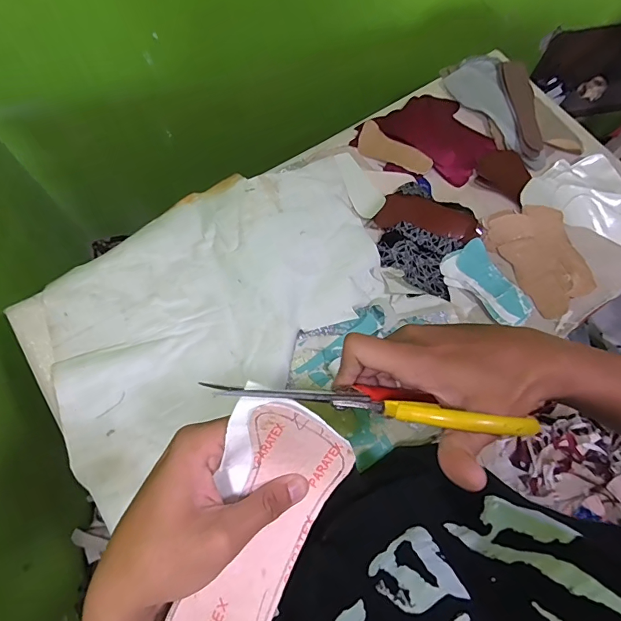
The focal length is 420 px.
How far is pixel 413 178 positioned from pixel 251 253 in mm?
371

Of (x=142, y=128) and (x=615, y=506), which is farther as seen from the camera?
(x=615, y=506)

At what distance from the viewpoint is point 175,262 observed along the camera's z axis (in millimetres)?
795

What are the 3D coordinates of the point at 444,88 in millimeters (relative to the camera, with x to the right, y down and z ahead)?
(306, -507, 962)

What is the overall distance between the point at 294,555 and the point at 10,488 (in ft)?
3.056

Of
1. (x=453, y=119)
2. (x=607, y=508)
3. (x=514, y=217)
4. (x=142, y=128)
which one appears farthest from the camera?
(x=607, y=508)

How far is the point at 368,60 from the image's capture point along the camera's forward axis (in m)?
1.319

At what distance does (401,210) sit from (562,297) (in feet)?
1.103

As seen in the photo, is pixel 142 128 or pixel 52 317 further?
pixel 142 128

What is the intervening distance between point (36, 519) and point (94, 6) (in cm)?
113.7

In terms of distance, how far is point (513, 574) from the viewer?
0.835 ft

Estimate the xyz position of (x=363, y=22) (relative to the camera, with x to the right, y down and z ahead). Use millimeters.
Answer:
(157, -846, 1236)

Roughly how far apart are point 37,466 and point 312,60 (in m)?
1.408

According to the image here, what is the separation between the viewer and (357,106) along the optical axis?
145.1 cm

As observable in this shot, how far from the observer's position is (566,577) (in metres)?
0.235

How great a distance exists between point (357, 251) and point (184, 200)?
0.366 metres

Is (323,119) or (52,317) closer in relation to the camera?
(52,317)

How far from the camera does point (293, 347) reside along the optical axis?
2.437ft

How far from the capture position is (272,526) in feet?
0.860

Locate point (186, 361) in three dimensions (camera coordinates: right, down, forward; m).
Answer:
(-0.216, 0.087, 0.739)

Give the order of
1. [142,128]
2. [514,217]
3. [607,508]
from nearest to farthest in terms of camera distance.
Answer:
1. [514,217]
2. [142,128]
3. [607,508]

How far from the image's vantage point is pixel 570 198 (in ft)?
2.777

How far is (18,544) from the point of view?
0.910 meters
